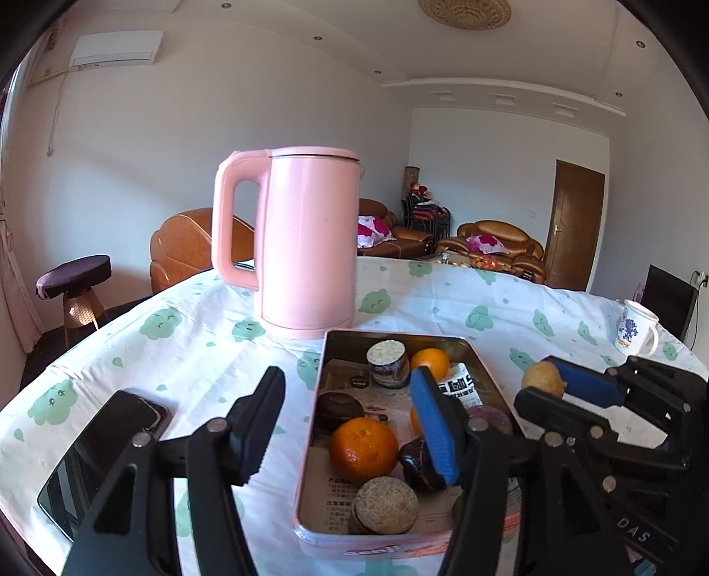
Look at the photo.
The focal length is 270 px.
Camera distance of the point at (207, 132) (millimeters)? About 1786 mm
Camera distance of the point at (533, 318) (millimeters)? About 418 mm
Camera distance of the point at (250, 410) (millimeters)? About 83 mm
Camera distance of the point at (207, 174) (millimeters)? About 1946 mm
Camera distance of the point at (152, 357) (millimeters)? About 238 mm
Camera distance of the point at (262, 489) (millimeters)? About 142 mm
